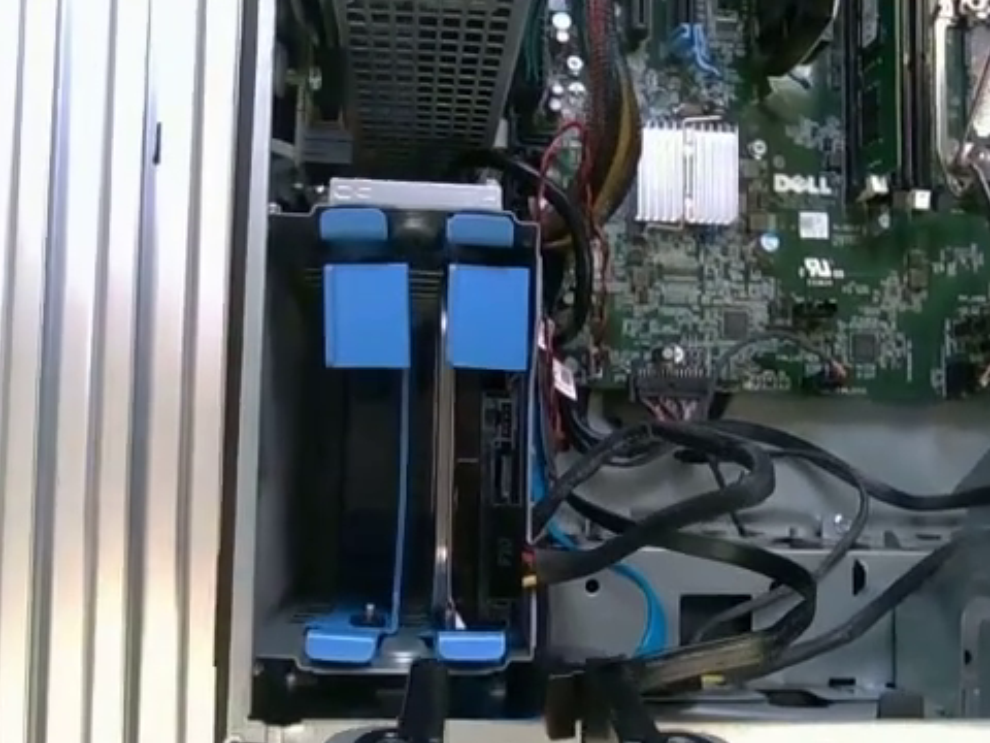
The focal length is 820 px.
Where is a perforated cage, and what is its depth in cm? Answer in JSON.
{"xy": [434, 42], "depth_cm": 23.3}
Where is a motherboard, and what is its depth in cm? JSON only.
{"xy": [914, 219], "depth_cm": 36.0}
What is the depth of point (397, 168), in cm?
32.1
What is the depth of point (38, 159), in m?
0.353
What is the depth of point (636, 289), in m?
0.347
